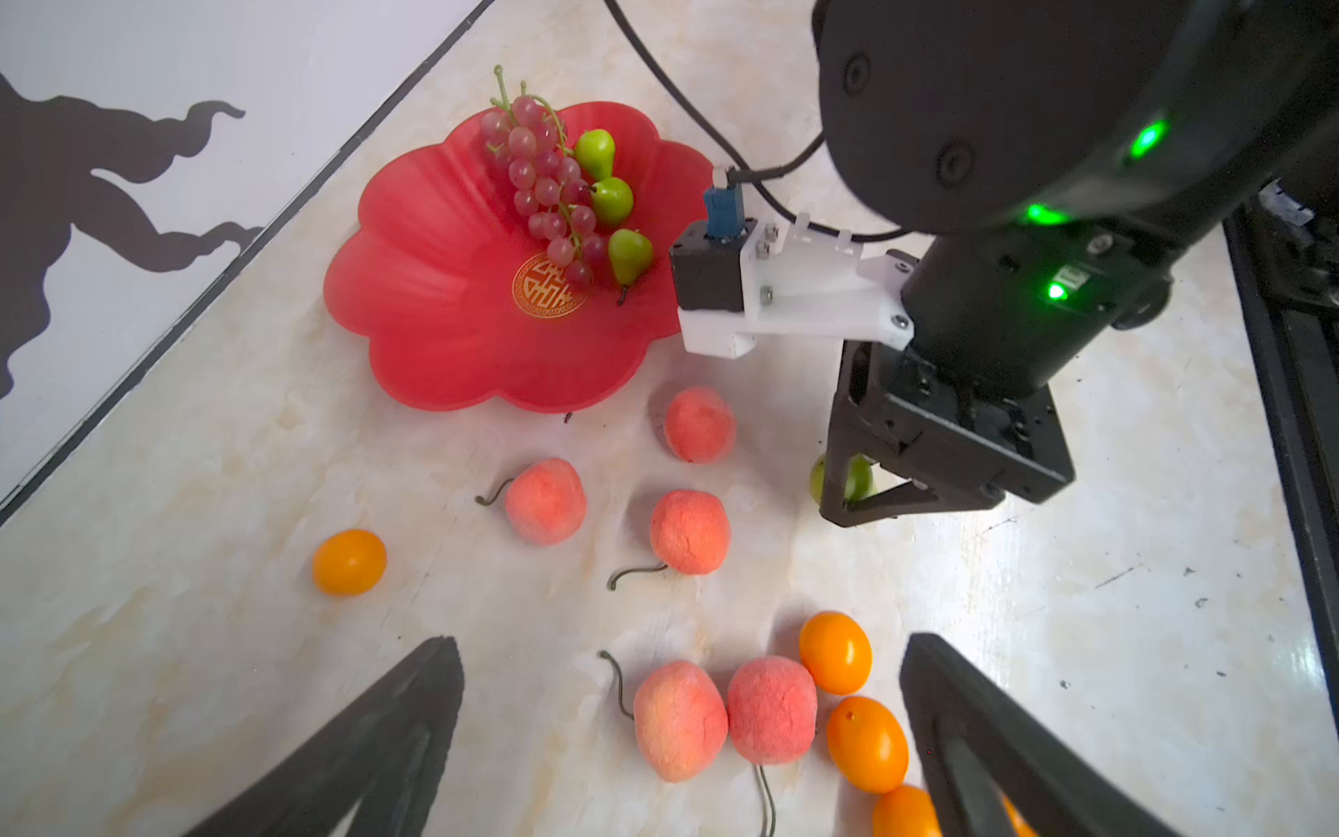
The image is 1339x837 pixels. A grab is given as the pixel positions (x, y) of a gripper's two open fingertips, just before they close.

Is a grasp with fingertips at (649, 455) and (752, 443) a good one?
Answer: Yes

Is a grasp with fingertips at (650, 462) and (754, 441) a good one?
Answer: Yes

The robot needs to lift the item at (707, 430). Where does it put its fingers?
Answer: [[656, 456], [746, 438]]

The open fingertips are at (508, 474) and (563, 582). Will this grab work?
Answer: Yes

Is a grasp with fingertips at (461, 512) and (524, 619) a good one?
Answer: No

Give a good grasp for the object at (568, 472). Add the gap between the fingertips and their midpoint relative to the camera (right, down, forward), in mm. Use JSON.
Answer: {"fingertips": [[501, 525], [603, 490]], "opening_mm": 58, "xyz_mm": [-70, 58, 263]}

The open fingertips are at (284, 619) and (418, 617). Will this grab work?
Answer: No

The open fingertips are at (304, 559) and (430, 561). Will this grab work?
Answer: Yes

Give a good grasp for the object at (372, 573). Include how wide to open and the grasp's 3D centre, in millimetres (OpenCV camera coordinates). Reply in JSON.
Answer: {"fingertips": [[340, 619], [389, 516]], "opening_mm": 52, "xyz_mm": [-170, 87, 255]}

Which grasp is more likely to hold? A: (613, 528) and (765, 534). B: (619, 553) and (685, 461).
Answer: A

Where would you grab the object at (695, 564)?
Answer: [[631, 541], [746, 539]]

